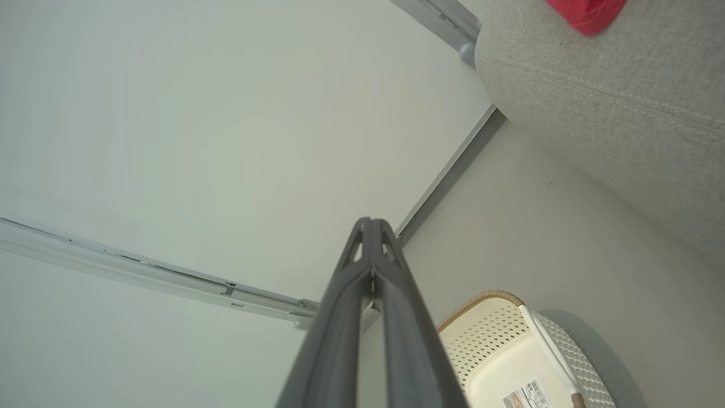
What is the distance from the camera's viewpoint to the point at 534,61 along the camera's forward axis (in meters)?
0.275

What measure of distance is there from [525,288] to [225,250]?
0.842 m

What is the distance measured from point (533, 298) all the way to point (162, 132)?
0.905 m

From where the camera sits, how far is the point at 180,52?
1.923 feet

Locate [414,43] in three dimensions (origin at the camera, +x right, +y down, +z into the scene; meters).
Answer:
(0.118, -0.362, 0.623)

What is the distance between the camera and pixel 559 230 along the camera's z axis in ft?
1.696

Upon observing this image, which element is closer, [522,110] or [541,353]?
[522,110]

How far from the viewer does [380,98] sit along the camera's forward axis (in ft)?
2.239

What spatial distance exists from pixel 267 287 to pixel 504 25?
0.998 meters

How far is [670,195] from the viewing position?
0.191 m

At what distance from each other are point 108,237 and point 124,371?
1.283 ft

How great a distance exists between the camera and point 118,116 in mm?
641

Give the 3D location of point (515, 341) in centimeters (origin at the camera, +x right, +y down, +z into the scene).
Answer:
(27.0, 24.4, 48.3)

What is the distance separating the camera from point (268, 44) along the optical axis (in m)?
0.598

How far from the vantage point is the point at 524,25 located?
29.0 cm

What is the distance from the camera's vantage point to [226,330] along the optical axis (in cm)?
78.8

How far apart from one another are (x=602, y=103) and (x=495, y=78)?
18.0 cm

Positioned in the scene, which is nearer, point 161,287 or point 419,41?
point 419,41

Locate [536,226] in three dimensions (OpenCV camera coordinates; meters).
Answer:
(0.354, 0.047, 0.563)

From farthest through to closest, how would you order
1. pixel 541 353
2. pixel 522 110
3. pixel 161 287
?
pixel 161 287
pixel 541 353
pixel 522 110

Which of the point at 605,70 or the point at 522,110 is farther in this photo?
the point at 522,110

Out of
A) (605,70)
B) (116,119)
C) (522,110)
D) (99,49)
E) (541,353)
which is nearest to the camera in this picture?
(605,70)

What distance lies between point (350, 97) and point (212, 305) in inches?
28.22
